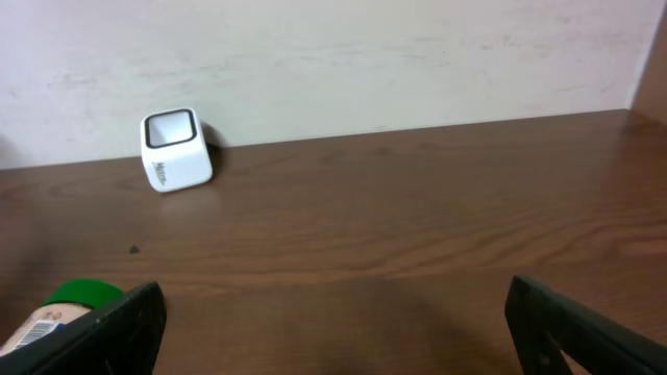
Input: Please give the three-axis offset from the jaws to the black-and-white barcode at pixel (45, 323). Use meters.
Output: left 0.187, then down 0.101, then forward 0.089
Input: Do I correct left or right to get aligned with the green lid at pixel (87, 292)?
Output: left
Input: Question for the scene: gripper goes 0.2 m ahead in its facing direction — is the green lid at pixel (87, 292) still beyond it? True or false?
Output: false
